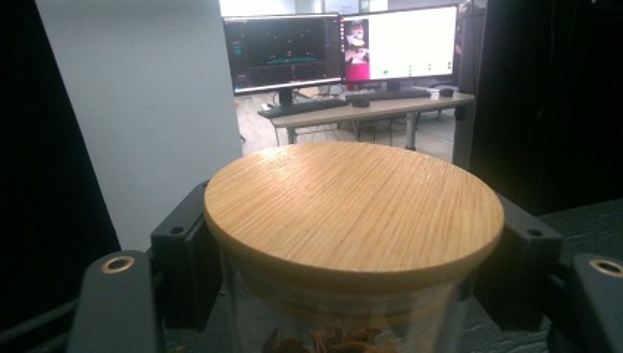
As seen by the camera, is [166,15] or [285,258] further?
[166,15]

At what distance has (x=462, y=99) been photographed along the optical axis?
57.72 inches

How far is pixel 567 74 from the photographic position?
3.696 feet

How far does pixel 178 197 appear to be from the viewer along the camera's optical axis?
1592 millimetres

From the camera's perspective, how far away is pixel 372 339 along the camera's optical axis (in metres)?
0.060

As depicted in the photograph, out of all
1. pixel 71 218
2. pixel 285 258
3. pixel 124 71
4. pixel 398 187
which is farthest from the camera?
pixel 124 71

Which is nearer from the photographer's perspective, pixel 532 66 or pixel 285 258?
pixel 285 258

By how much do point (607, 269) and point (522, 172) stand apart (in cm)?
150.6

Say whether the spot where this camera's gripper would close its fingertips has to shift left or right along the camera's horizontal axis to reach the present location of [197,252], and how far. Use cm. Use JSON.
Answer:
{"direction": "left", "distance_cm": 3.5}

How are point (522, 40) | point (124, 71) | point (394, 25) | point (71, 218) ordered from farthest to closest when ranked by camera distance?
point (394, 25), point (124, 71), point (522, 40), point (71, 218)

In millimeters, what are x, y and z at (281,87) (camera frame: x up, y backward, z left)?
(487, -1731, 161)

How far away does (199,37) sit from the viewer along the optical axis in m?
1.447

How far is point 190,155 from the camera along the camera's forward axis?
1565 millimetres

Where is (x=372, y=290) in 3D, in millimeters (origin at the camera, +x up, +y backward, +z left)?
(-19, -54, -10)

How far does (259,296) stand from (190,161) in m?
1.622

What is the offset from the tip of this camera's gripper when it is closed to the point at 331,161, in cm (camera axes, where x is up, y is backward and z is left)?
(1.2, 2.1, 0.4)

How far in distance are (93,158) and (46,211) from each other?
19.15 inches

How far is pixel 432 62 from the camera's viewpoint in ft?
5.681

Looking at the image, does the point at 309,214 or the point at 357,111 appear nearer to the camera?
the point at 309,214

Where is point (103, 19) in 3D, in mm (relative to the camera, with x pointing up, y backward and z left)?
(642, -1292, 845)

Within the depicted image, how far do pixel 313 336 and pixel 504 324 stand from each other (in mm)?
46

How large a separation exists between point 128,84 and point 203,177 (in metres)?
0.529

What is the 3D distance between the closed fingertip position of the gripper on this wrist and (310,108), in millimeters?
1479

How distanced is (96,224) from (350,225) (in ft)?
4.198

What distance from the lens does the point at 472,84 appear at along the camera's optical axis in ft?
5.264

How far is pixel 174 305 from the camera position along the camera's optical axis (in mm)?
74

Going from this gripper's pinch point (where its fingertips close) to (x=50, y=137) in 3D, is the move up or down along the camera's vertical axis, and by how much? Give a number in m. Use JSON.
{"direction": "up", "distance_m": 0.130}
